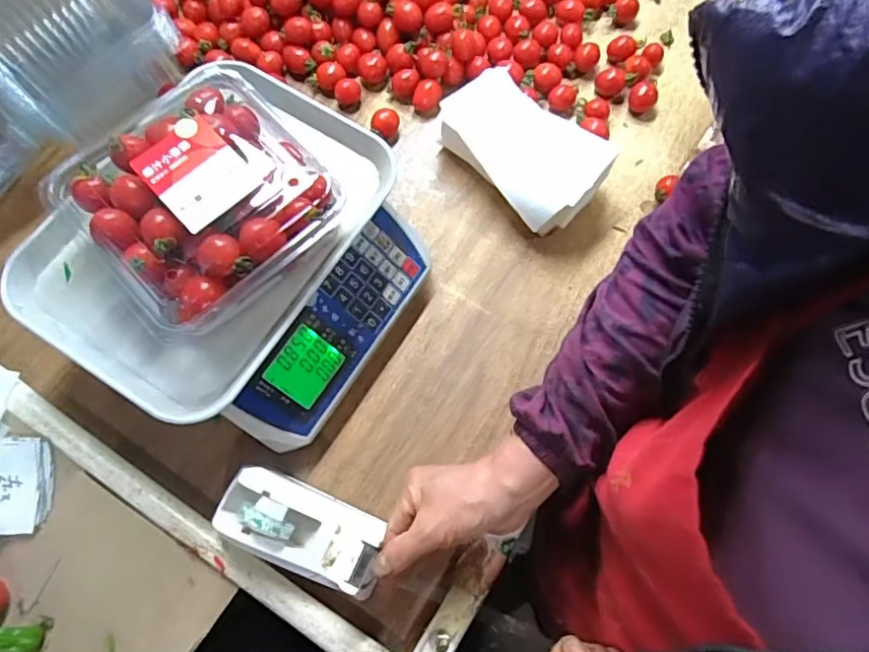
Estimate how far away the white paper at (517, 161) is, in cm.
56.5
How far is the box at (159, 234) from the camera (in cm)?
42.3
